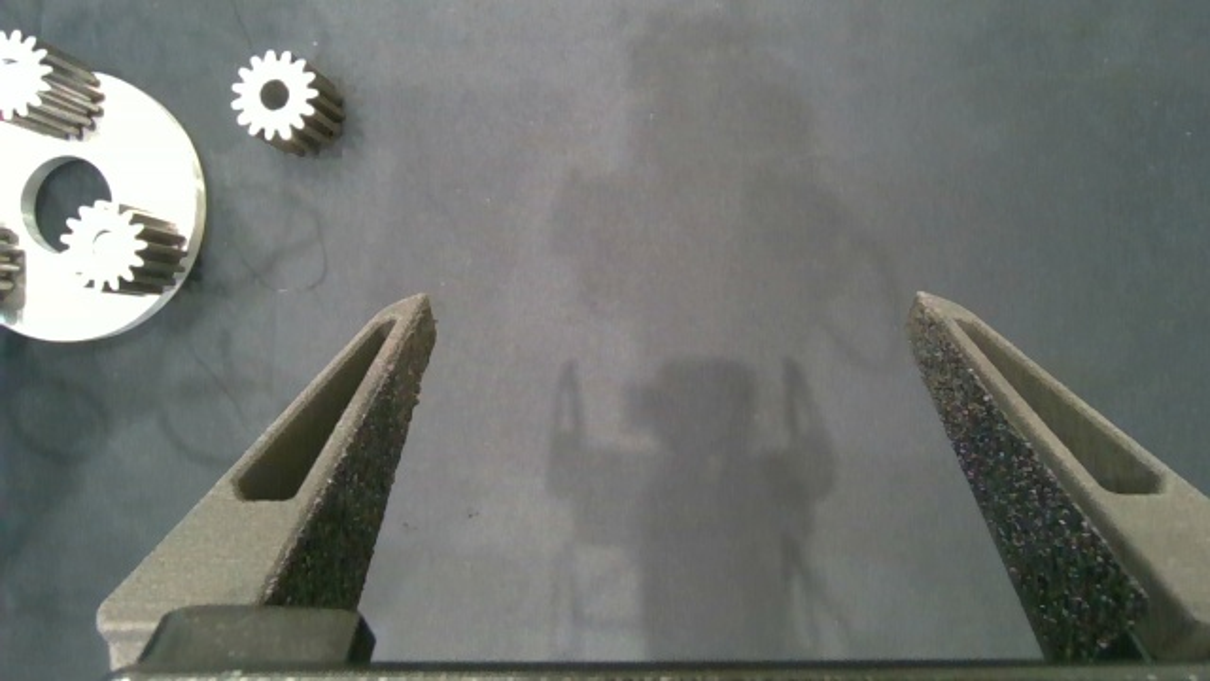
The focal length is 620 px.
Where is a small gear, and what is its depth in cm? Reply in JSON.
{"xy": [288, 103], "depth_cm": 29.3}
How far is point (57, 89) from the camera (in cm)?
28.6
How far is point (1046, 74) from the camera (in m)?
0.279
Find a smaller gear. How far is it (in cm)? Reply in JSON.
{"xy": [123, 252], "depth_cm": 27.7}
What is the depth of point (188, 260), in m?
0.304
